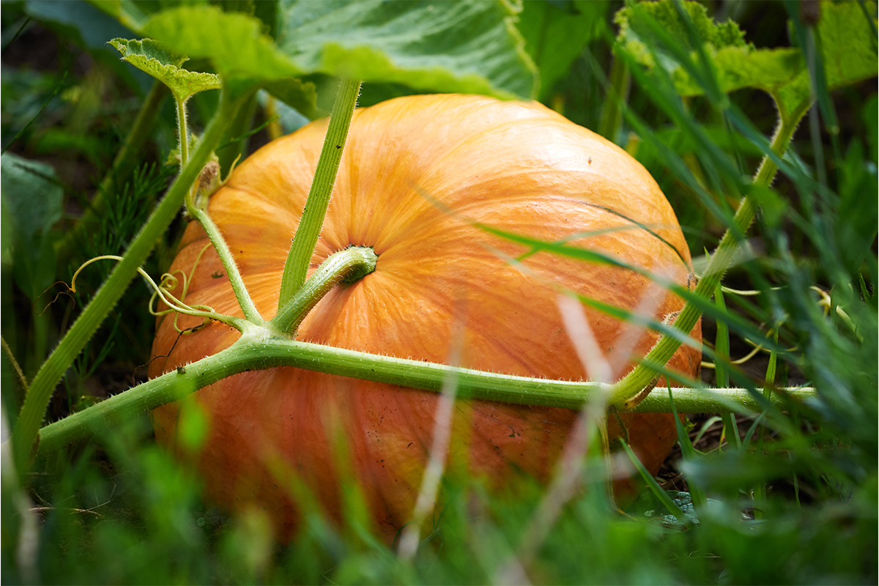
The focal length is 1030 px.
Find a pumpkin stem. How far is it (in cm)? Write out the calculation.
Position in the image: (707, 280)
Endpoints: (623, 409), (805, 109)
Size in pixels = sqrt((805 - 623)**2 + (409 - 109)**2) = 351 px
Real size ~ 18.5 cm
Distance from the camera = focal length * real size / size in pixels = 1030 * 18.5 / 351 = 54.3 cm
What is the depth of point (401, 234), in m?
0.630
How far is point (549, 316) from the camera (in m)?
0.582
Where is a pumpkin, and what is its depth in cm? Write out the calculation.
Position in the image: (418, 301)
Endpoints: (163, 442), (647, 174)
Size in pixels = sqrt((647 - 163)**2 + (442 - 174)**2) = 553 px
Real size ~ 32.4 cm
Distance from the camera = focal length * real size / size in pixels = 1030 * 32.4 / 553 = 60.3 cm
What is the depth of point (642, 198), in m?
0.629
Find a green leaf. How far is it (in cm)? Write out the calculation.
Position in the image: (220, 40)
Endpoints: (152, 16), (302, 70)
Size in pixels = sqrt((302 - 152)**2 + (70 - 16)**2) = 159 px
Real size ~ 7.0 cm
Distance from the camera = focal length * real size / size in pixels = 1030 * 7.0 / 159 = 45.3 cm
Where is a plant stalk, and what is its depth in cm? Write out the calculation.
Position in the image: (392, 374)
Endpoints: (44, 427), (814, 390)
Size in pixels = sqrt((814 - 44)**2 + (427 - 390)**2) = 771 px
Real size ~ 41.3 cm
Distance from the camera = focal length * real size / size in pixels = 1030 * 41.3 / 771 = 55.2 cm
